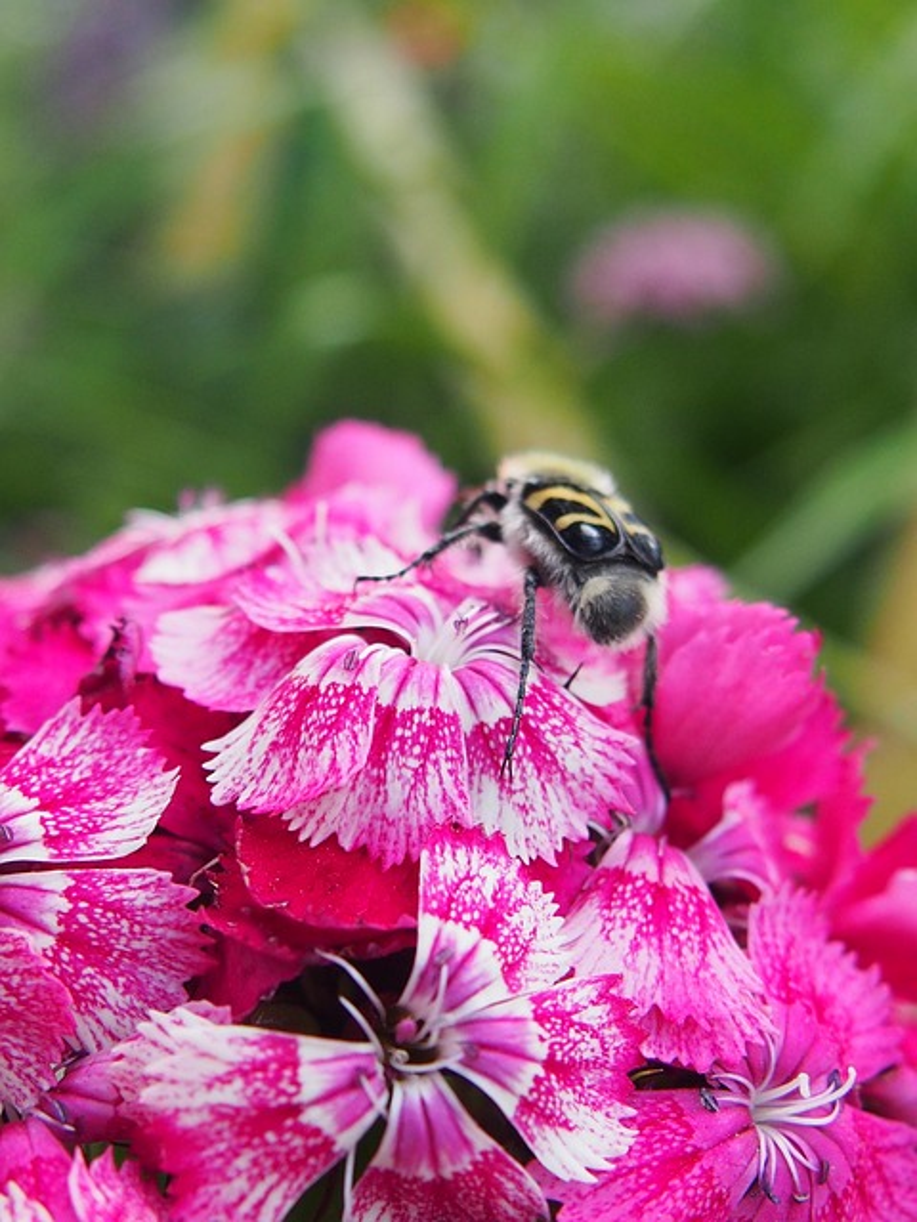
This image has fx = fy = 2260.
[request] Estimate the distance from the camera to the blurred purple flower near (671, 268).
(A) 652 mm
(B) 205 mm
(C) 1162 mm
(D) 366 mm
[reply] (D)
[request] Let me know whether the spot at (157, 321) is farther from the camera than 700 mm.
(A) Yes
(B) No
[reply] (B)
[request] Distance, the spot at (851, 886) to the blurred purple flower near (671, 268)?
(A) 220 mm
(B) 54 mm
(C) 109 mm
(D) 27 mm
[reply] (A)
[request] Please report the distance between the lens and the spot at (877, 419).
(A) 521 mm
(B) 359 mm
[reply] (B)
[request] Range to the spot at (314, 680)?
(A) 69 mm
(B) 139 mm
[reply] (B)
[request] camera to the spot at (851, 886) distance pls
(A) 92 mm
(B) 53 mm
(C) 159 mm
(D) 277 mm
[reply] (C)
